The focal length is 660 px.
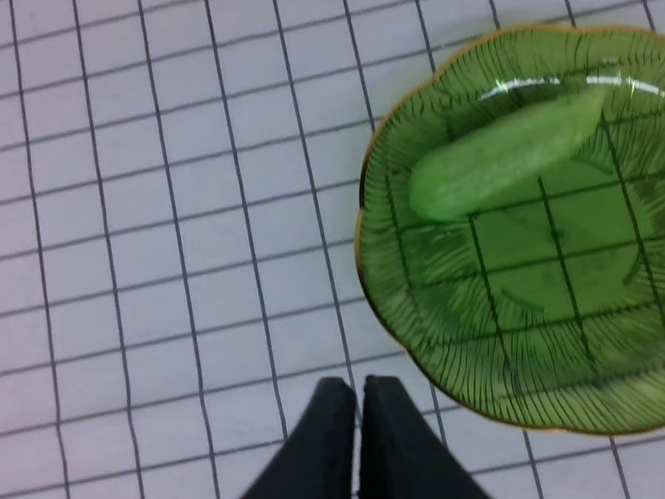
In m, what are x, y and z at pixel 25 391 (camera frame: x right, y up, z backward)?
(-0.201, -0.093, -0.439)

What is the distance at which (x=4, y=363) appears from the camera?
1.458 feet

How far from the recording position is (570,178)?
417mm

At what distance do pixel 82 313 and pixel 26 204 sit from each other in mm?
88

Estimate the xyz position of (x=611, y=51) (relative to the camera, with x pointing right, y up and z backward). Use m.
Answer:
(0.165, 0.117, -0.394)

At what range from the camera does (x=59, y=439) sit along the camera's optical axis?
430 millimetres

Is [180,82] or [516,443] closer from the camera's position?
[516,443]

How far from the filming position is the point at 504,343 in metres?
0.40

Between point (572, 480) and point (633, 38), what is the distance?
0.26 meters

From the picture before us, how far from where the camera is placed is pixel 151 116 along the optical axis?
1.529ft

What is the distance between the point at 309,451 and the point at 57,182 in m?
0.43

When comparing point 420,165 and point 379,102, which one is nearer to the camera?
point 420,165

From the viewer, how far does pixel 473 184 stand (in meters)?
0.38

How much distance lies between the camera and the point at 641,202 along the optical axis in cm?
40.9

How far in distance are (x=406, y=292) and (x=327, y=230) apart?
0.07m

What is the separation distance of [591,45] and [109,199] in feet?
1.06

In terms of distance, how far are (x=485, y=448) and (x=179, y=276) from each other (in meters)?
0.22

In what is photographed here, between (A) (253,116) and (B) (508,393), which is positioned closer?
(B) (508,393)

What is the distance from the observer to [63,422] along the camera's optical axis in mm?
432

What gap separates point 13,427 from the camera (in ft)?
1.43

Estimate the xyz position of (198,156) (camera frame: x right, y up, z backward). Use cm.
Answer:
(-9.1, 6.3, -45.6)
